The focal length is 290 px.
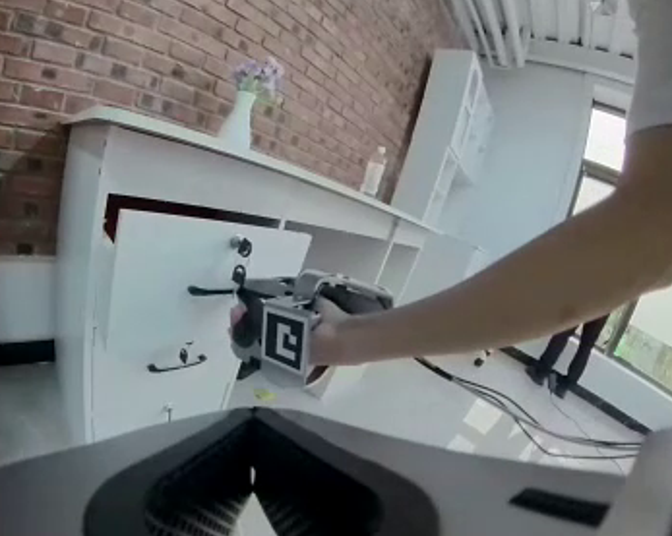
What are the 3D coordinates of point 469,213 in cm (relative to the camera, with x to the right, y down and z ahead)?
(128.3, -50.2, 280.2)

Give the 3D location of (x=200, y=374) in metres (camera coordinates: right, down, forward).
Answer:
(-0.251, 0.209, 0.501)

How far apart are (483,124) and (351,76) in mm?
1505

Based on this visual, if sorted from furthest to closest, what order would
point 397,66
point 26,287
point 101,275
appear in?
point 397,66, point 26,287, point 101,275

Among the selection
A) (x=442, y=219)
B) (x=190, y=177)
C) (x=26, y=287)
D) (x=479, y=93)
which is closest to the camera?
(x=190, y=177)

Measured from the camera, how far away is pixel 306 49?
101.7 cm

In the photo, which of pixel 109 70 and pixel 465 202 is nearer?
pixel 109 70

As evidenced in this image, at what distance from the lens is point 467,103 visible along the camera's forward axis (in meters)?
1.777

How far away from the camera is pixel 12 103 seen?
14.11 inches

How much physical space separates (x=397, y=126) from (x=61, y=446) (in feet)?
7.078

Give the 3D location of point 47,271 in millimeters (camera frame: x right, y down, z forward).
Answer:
(-778, 13, 553)

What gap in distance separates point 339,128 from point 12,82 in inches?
50.77

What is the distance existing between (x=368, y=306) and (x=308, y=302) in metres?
0.067

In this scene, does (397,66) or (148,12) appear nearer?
(148,12)

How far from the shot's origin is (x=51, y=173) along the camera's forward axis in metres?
0.502

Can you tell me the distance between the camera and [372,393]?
127.2 cm

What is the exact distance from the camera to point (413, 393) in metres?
1.412

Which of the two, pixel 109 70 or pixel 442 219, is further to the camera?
pixel 442 219

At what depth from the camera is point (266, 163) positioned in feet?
1.185

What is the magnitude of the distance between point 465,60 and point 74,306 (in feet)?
7.470

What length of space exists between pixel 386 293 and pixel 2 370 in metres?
1.014

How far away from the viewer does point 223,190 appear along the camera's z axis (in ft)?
1.285

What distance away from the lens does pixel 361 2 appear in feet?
3.742
